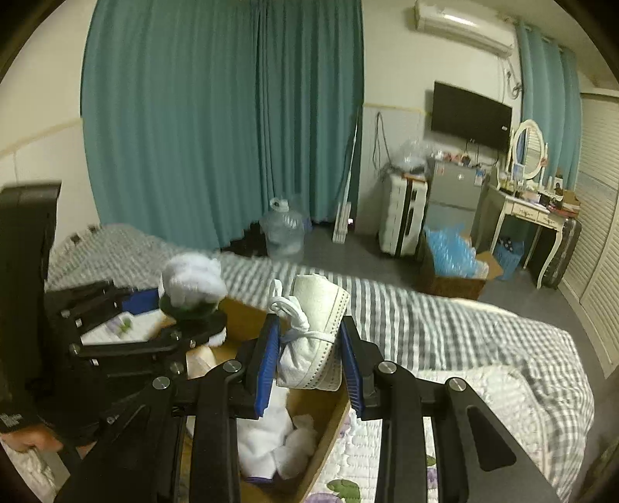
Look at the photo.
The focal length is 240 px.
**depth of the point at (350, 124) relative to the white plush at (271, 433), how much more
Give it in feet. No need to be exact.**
5ft.

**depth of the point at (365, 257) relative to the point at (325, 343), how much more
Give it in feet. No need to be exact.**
6ft.

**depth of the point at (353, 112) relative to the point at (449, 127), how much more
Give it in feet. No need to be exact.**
1ft.

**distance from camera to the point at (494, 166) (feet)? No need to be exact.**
It's roughly 5ft from the lens.

